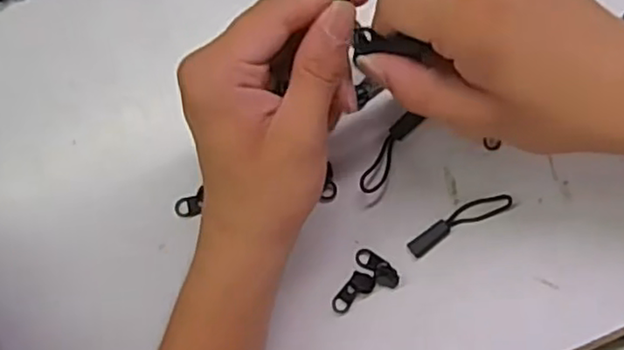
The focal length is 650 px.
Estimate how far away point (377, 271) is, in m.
0.35
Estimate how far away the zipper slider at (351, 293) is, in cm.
35.2
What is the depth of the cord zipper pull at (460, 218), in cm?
34.4
